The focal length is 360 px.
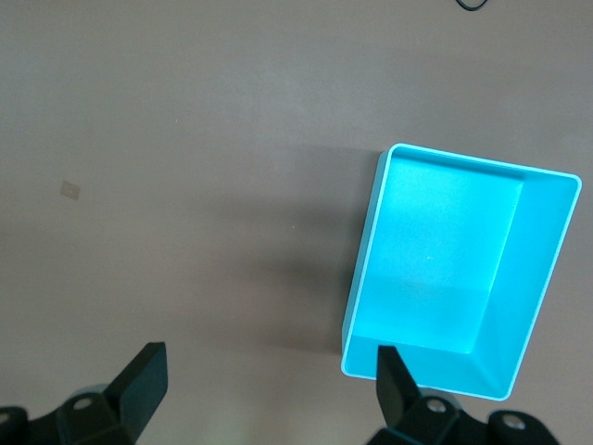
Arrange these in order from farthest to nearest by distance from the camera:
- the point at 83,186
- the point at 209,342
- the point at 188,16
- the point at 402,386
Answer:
the point at 209,342 → the point at 83,186 → the point at 188,16 → the point at 402,386

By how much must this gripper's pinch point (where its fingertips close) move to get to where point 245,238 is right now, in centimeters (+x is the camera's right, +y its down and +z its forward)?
(-7.3, -3.7, 40.0)

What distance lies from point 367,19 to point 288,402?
620 mm

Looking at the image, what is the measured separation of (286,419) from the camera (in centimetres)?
62.8

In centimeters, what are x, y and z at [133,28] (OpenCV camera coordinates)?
(-23.5, -27.8, 50.5)

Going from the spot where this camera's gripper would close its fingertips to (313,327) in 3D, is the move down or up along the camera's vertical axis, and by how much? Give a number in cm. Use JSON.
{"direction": "down", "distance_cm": 11.1}

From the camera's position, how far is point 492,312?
55.3cm

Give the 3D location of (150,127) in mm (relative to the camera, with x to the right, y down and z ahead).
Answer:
(-221, -144, 532)

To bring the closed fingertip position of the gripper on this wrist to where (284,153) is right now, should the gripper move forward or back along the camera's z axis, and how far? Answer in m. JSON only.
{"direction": "forward", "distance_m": 0.371}

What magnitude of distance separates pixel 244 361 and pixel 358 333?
7.81 inches

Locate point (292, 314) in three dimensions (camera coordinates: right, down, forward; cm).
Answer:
(-1.1, 14.9, 58.8)

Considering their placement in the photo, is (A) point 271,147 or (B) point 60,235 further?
(B) point 60,235

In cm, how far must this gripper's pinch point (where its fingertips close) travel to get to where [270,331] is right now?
44.8

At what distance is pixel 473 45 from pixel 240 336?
565 millimetres

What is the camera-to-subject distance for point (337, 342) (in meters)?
0.596

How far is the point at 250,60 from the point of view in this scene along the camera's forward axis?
510mm

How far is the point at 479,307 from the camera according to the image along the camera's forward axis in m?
0.574

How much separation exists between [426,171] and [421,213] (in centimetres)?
6.5

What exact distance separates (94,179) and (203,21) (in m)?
0.287

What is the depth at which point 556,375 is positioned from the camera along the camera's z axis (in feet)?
1.956

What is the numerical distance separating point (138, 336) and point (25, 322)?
0.195 meters

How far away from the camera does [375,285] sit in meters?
0.572

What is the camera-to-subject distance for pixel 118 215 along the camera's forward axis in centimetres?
56.2

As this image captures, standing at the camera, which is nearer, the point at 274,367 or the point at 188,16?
the point at 188,16

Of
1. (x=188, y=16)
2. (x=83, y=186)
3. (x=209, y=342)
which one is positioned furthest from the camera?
(x=209, y=342)

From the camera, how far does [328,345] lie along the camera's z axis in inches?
23.50

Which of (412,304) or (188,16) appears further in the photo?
(412,304)
